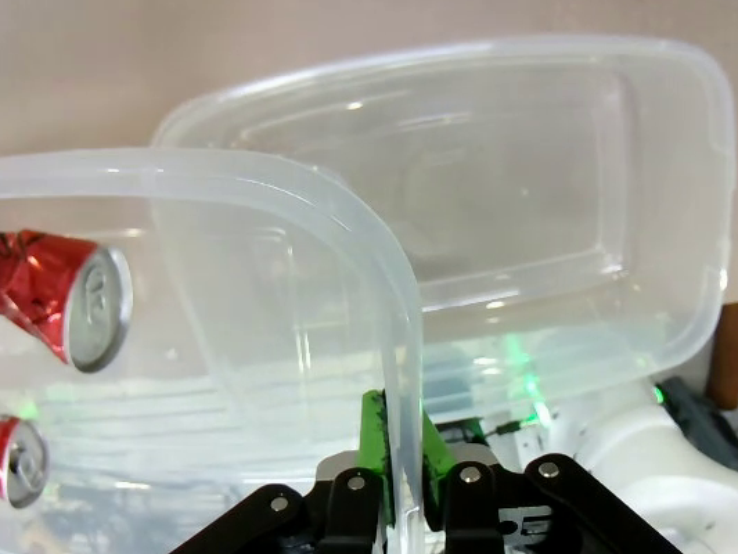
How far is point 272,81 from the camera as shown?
1.013 ft

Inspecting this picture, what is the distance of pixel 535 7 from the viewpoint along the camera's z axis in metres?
0.293

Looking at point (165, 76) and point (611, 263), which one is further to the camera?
point (611, 263)

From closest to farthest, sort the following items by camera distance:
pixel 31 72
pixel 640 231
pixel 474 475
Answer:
pixel 474 475
pixel 31 72
pixel 640 231

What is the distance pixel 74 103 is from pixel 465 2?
0.278m

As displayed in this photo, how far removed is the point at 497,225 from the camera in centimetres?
35.3

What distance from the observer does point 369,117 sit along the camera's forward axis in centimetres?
32.1

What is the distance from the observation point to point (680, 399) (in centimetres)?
142.2

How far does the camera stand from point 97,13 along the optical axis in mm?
280

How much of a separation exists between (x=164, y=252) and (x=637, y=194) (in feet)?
1.155

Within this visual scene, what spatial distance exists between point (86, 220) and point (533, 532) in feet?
1.139

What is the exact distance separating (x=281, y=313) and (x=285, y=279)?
0.026 meters

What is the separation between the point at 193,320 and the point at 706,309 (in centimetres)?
35.3

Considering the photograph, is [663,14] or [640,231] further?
[640,231]

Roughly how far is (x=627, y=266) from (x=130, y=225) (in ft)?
1.245

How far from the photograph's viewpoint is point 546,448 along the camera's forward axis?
18.81 inches

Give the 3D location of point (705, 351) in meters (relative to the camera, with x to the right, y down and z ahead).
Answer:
(1.167, 0.242, 1.461)

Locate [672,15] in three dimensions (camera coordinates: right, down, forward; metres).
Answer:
(0.222, -0.199, 0.291)

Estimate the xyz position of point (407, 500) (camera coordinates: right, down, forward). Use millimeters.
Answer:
(10, 57, 120)

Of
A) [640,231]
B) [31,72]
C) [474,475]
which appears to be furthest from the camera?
[640,231]

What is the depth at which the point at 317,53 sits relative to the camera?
0.304 m

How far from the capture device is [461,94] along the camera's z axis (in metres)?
0.317

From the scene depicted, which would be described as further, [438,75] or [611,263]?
[611,263]
